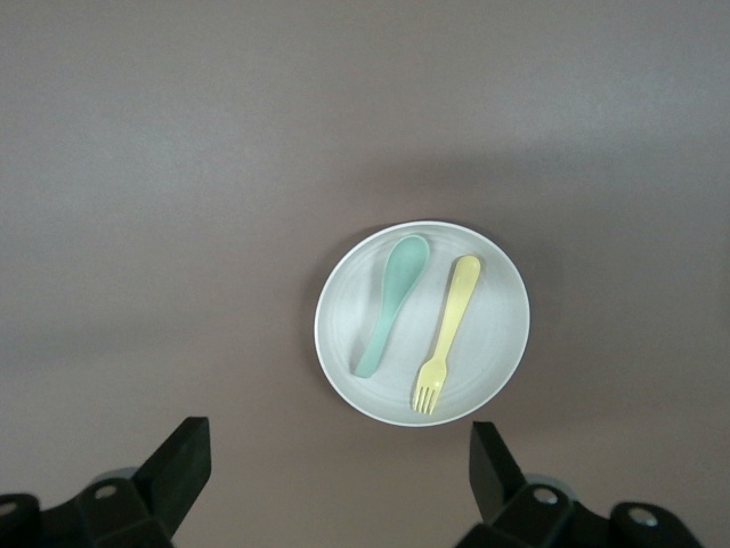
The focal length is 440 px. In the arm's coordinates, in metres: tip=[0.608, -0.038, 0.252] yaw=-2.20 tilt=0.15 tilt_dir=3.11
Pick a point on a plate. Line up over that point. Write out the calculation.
Plate: pixel (496, 331)
Spot straight below the gripper: (334, 292)
Gap right in the image: about 0.156 m
Gap up in the image: about -0.047 m
Image right, in the arm's axes = (cos(yaw), sin(yaw)) = (cos(-2.20), sin(-2.20)) = (-0.589, -0.808)
Image up, in the arm's axes = (-sin(yaw), cos(yaw)) = (0.808, -0.589)
Move = gap right * image right + gap up * image up = 0.156 * (-0.589, -0.808) + (-0.047) * (0.808, -0.589) = (-0.130, -0.098) m
Goal = tip + move = (0.608, -0.038) + (-0.130, -0.098) = (0.478, -0.136) m
Length of the move = sqrt((-0.130)^2 + (-0.098)^2) = 0.163 m
Lined up before the move (within 0.02 m)? 0.163 >= 0.02, so no
